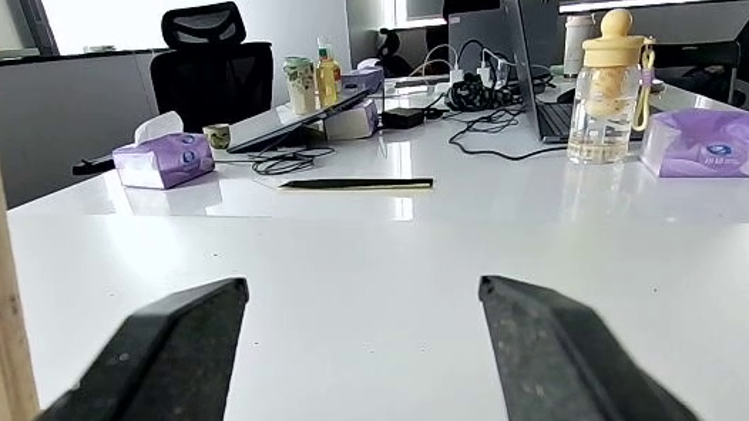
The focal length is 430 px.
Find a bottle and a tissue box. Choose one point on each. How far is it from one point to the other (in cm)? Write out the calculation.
Bottle: pixel (608, 76), depth ≈ 55.6 cm
Tissue box: pixel (165, 161), depth ≈ 65.6 cm
Gap in the image plane ≈ 62.2 cm
Depth gap = 65.6 - 55.6 = 10.0 cm
Straight-line distance = √(gap in the image plane² + depth gap²) = √(62.2² + 10.0²) = 63.0 cm
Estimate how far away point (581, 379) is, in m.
0.06
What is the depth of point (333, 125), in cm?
86.8
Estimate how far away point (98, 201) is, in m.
0.64
